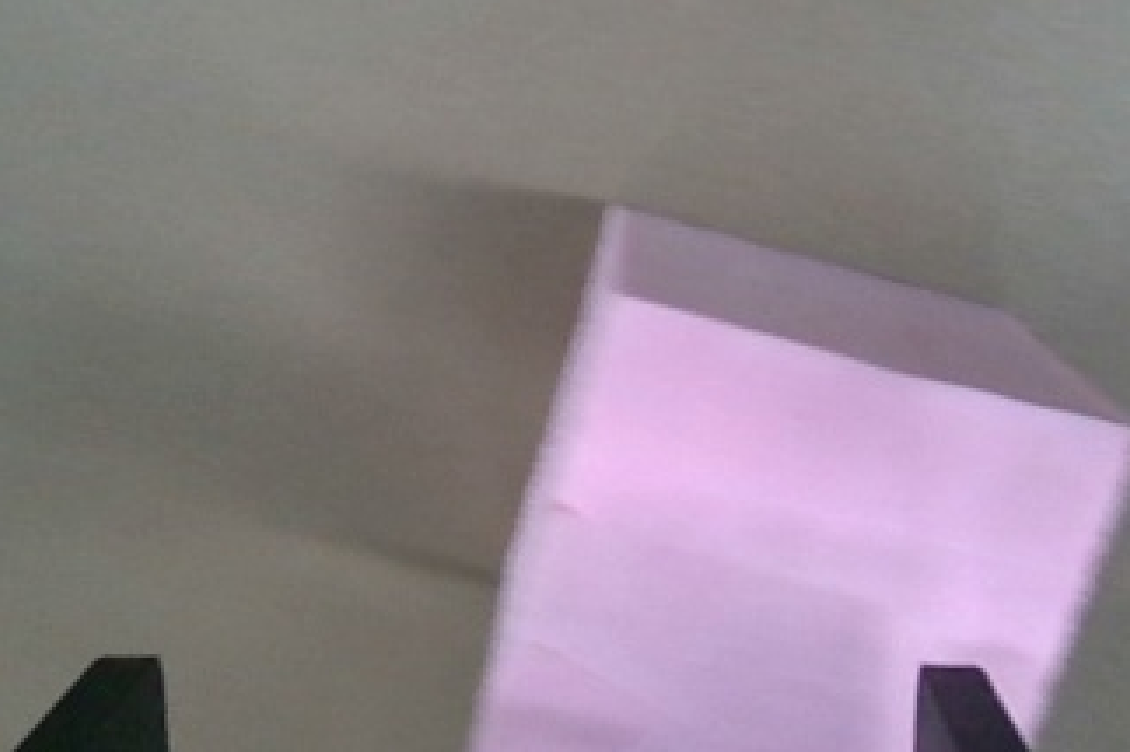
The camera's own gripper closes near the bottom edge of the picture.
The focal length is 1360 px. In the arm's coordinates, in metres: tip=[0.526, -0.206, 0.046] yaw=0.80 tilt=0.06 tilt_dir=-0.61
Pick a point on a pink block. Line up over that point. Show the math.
Pink block: pixel (827, 480)
Going straight down, the gripper lands at: (538, 747)
Offset right in the picture ~ 0.034 m
Offset up in the picture ~ 0.036 m
Picture right, in the arm's axes = (cos(yaw), sin(yaw)) = (cos(0.80), sin(0.80)) = (0.697, 0.717)
Picture up, in the arm's axes = (-sin(yaw), cos(yaw)) = (-0.717, 0.697)
Move = offset right * picture right + offset up * picture up = 0.034 * (0.697, 0.717) + 0.036 * (-0.717, 0.697) = (-0.002, 0.049) m
Goal = tip + move = (0.526, -0.206) + (-0.002, 0.049) = (0.524, -0.157) m
Distance to move = sqrt((-0.002)**2 + 0.049**2) = 0.049 m
Lined up already (within 0.02 m)? 0.049 >= 0.02, so no
